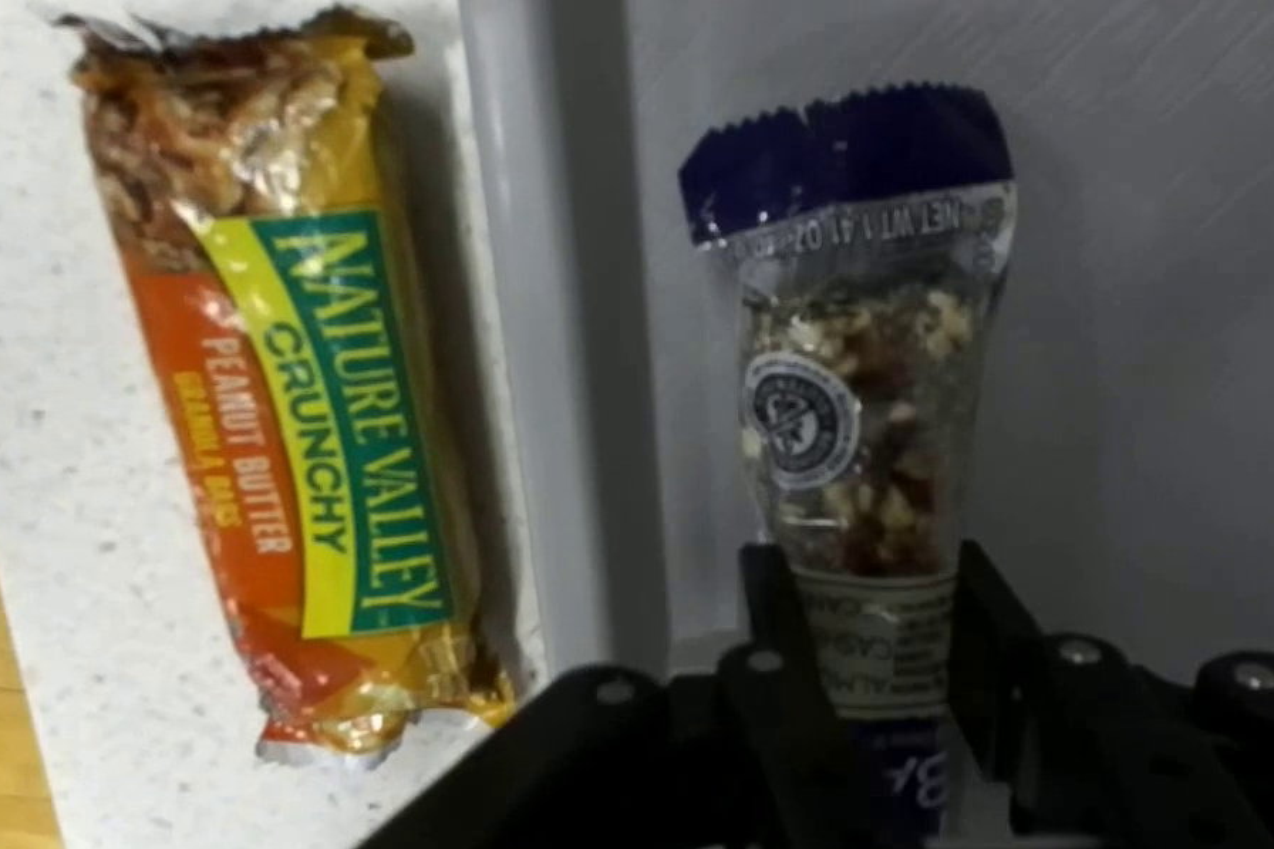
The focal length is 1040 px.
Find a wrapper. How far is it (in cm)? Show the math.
Position in the image: (239, 137)
Edge pixels: (165, 397), (431, 342)
Size in the image = √((431 − 165)² + (397 − 342)²) = 272 px
Actual size ≈ 3.9 cm
Distance from the camera = focal length × actual size / size in the image = 1040 × 3.9 / 272 = 14.9 cm
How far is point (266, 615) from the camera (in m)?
0.166
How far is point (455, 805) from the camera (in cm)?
10.0
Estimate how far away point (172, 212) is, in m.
0.139
